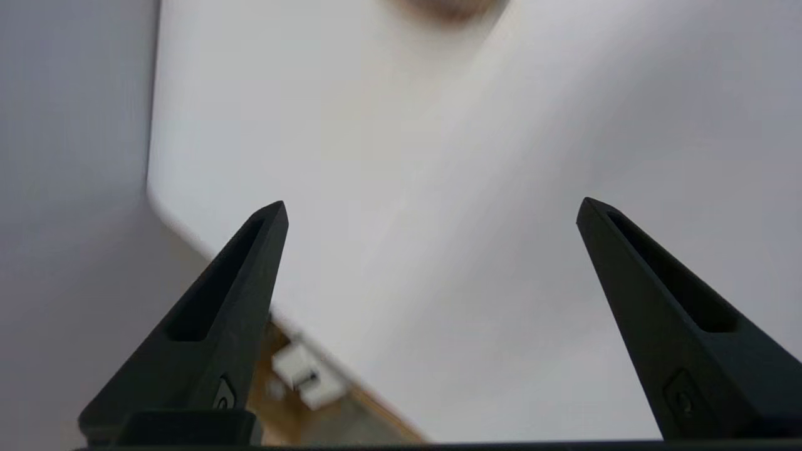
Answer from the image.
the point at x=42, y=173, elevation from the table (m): 0.10
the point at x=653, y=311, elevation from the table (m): 0.14
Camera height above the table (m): 0.22
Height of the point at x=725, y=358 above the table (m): 0.15
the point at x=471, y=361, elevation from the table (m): 0.00
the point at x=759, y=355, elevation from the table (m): 0.15
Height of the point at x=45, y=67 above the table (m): 0.08
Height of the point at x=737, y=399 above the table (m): 0.16
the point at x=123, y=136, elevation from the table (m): 0.03
